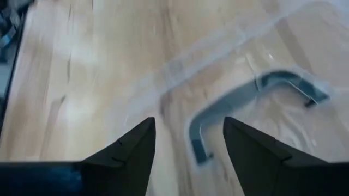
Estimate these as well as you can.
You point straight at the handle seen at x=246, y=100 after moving 0.050 meters to the right and 0.001 meters up.
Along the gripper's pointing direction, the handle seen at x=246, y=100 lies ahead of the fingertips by 0.042 meters.
